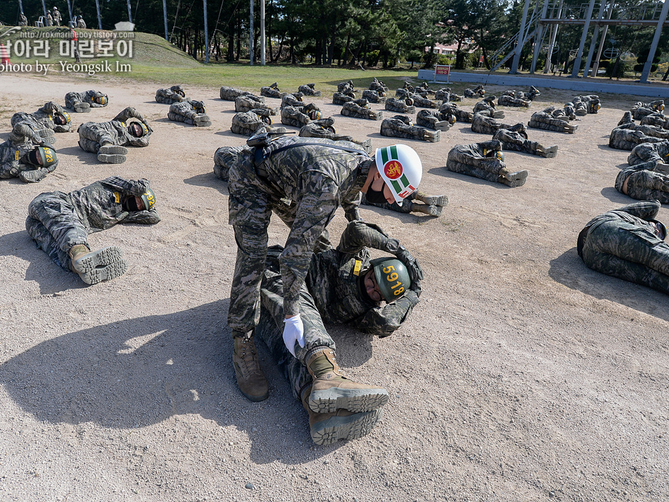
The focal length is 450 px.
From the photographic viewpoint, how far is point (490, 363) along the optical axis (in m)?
5.06

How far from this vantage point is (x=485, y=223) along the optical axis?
9327mm

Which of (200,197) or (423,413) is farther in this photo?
(200,197)

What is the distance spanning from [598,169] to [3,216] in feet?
52.1

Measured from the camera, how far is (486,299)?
6.43 m

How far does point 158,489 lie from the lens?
11.1 feet

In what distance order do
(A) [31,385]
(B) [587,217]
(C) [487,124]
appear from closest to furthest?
(A) [31,385] → (B) [587,217] → (C) [487,124]

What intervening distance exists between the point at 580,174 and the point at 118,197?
12.8 m

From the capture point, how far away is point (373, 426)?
13.3 ft

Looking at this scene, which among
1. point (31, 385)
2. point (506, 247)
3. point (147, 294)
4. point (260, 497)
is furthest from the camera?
point (506, 247)

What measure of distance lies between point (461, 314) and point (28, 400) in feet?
16.1

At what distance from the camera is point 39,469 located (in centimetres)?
346

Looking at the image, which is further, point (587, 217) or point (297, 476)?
point (587, 217)

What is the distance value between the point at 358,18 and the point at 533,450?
51.8 m

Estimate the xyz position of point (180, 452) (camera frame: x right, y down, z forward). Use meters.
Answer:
(-1.28, 1.67, 3.70)

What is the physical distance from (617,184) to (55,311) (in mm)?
12945

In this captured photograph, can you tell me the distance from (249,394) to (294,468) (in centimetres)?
88

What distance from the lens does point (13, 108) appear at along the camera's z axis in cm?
1783

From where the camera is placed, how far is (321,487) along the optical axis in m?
3.49

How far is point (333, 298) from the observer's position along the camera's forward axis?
17.6 feet

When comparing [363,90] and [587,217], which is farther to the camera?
[363,90]

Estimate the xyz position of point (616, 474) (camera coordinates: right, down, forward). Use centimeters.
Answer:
(238, 189, 380)

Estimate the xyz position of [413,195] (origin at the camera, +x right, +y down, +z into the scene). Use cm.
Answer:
(166, -117, 940)
